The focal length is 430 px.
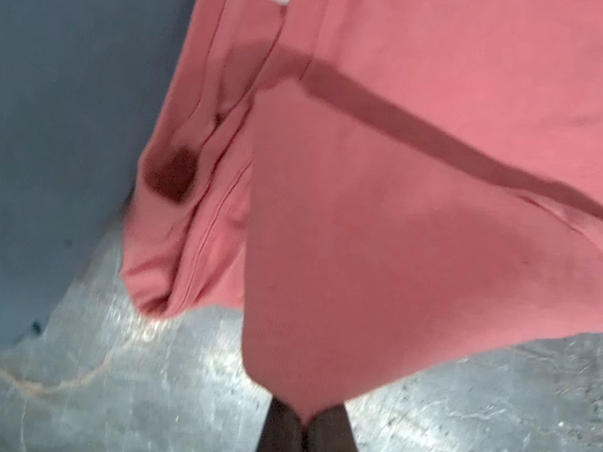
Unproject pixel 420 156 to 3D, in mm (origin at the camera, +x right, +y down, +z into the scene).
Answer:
(49, -28, 173)

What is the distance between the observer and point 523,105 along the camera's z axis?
0.173 meters

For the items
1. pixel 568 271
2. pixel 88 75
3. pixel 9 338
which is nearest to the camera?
pixel 88 75

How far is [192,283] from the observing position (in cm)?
18.5

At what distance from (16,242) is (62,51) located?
0.189ft

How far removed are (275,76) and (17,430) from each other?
0.616 feet

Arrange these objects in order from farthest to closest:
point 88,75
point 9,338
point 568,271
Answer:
point 568,271
point 9,338
point 88,75

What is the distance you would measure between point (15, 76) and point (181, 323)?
122 mm

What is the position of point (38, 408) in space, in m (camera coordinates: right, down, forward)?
(-0.118, 0.075, 0.207)

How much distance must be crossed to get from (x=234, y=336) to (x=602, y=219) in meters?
0.180

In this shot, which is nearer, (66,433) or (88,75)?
(88,75)

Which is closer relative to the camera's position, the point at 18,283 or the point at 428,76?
the point at 18,283

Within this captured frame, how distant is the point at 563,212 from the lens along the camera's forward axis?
0.198 metres

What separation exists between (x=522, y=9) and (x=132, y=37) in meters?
0.143

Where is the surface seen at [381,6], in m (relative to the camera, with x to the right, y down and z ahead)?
(0.030, -0.077, 0.150)

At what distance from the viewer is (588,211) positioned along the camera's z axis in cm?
19.9

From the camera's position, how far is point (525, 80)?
0.168 metres

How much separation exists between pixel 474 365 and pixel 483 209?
0.287ft

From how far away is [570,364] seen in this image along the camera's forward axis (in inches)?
9.25

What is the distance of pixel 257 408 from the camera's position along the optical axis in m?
0.219

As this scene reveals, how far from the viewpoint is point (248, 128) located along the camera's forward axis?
6.02 inches

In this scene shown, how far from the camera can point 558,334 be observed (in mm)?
193
